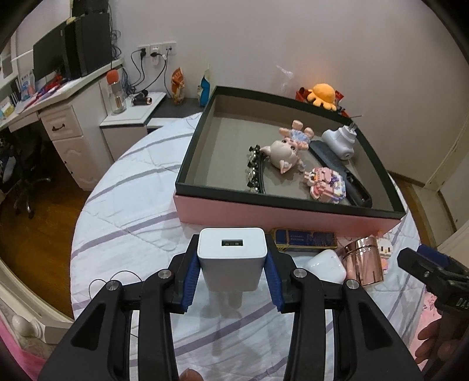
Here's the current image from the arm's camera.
Operator: In 'the white charger block located at 232,261 is ___ the camera than the pig figurine', which phrase, closer to or farther from, would make the sentence wrong?
Robot: Farther from.
Operator: When the brick-built toy is dragged toward the photo's centre, which side of it trails, left or right?
Robot: Right.
Operator: Assuming the rose-gold jar and the white plug adapter were identical in real size, which would cover fewer pixels, the white plug adapter or the rose-gold jar?
Robot: The white plug adapter.
Operator: Scrolling through this picture from its upper end, which of the brick-built toy or the white charger block located at 232,261 do you come across first?
Robot: The brick-built toy.
Operator: If the picture were mirrored top-to-bottom, would the white charger block located at 232,261 then sit nearer the top edge than the brick-built toy?
Robot: Yes.
Operator: Which vertical line of a 3x3 composition grid lies closer to the black remote: left or right?
Robot: Right.
